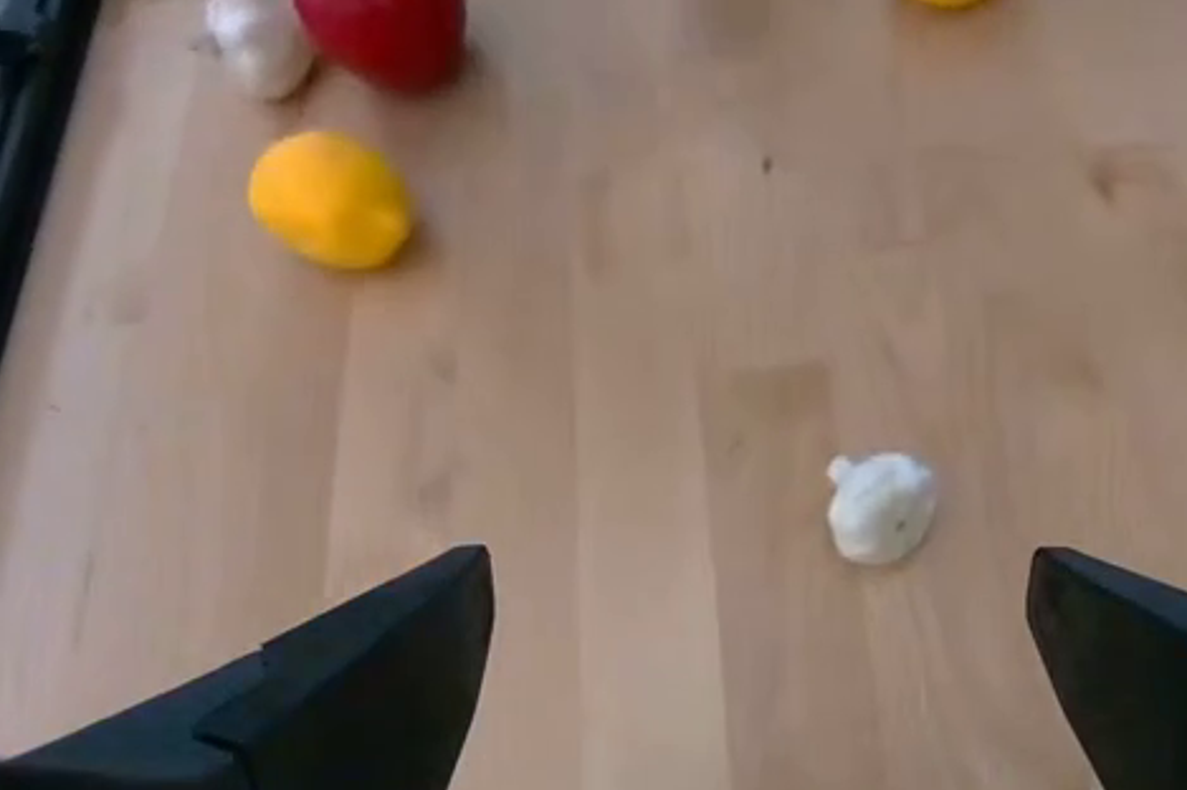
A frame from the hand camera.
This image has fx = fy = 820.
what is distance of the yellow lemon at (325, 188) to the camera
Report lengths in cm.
roughly 30.4 centimetres
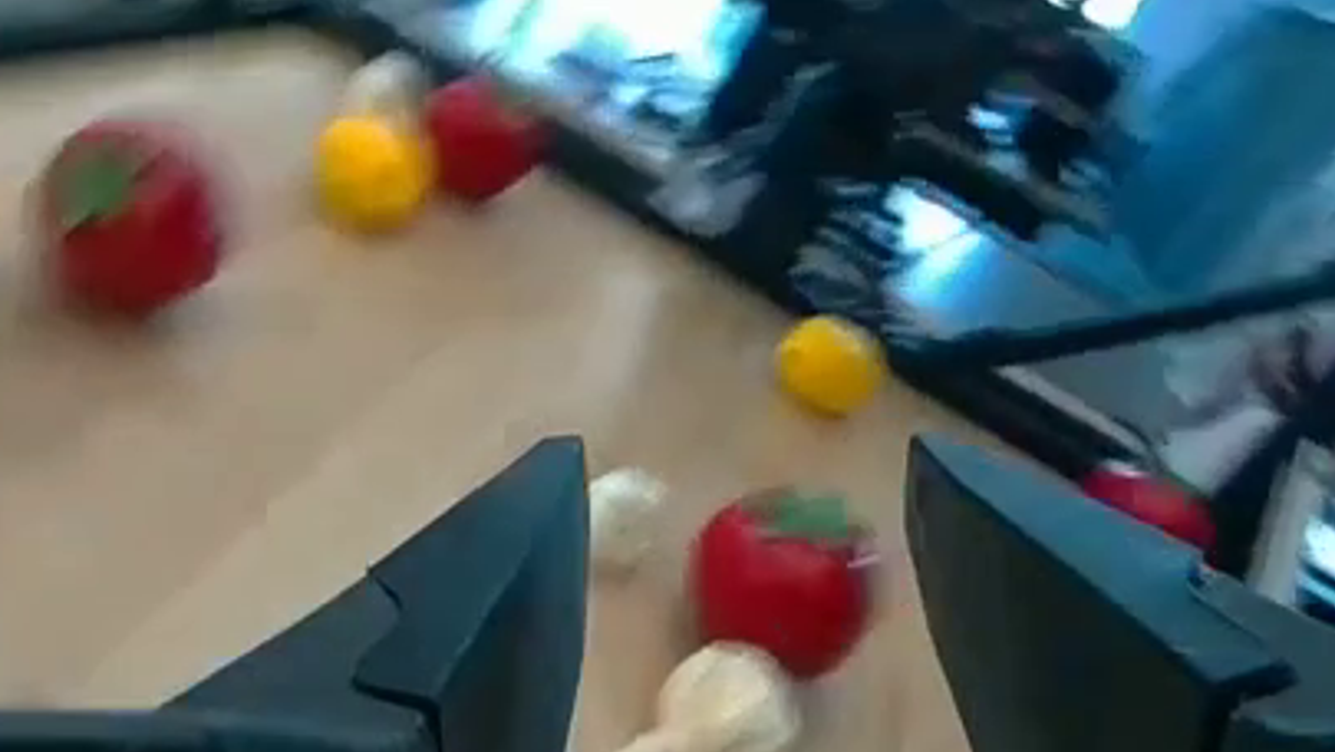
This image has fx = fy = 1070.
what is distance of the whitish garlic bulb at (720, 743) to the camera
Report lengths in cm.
roughly 30.7 centimetres
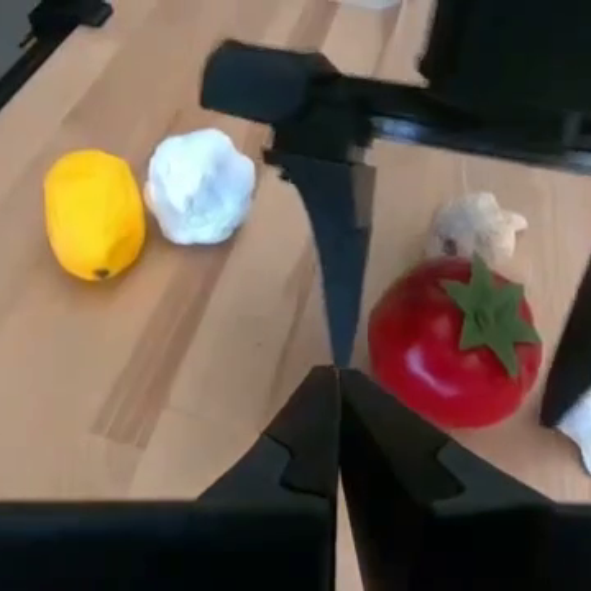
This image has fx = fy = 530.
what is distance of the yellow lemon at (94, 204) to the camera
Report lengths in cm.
roughly 24.8 centimetres
